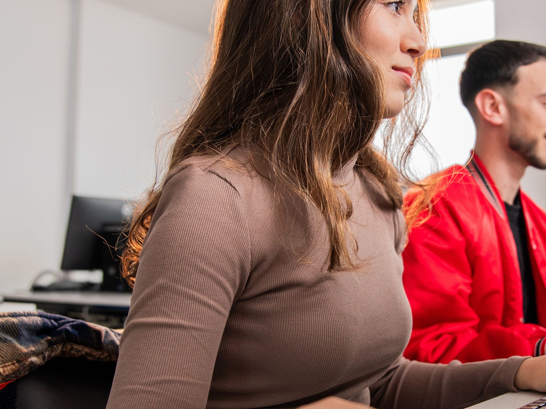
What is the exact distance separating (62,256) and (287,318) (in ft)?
10.2

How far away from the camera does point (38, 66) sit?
17.0ft

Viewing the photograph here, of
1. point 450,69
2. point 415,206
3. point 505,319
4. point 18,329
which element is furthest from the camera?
point 450,69

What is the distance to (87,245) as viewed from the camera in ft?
11.6

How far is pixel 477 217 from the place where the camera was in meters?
1.56

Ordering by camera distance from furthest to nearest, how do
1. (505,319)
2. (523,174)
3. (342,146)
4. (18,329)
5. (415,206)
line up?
1. (523,174)
2. (505,319)
3. (415,206)
4. (342,146)
5. (18,329)

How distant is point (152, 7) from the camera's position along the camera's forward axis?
18.4ft

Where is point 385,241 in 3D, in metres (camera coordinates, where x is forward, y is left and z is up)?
(0.93, -0.16, -0.05)

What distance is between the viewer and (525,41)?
92.6 inches

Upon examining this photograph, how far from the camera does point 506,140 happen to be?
5.97 feet

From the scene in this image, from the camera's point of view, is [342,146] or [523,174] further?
[523,174]

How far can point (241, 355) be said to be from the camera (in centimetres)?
71

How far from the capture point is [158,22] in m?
5.94

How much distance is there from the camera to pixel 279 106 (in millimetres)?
826

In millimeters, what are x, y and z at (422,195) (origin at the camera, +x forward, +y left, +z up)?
(1189, -279, 16)

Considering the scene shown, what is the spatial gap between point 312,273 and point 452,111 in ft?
13.7

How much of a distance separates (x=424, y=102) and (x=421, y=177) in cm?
14

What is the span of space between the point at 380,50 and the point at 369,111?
0.32 ft

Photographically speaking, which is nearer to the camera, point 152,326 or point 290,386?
point 152,326

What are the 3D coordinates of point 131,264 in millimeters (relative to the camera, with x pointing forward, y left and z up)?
(967, 202, -87)

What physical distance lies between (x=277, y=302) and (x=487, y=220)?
1.03 meters

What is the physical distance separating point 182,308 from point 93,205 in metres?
3.04

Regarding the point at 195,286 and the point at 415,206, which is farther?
the point at 415,206
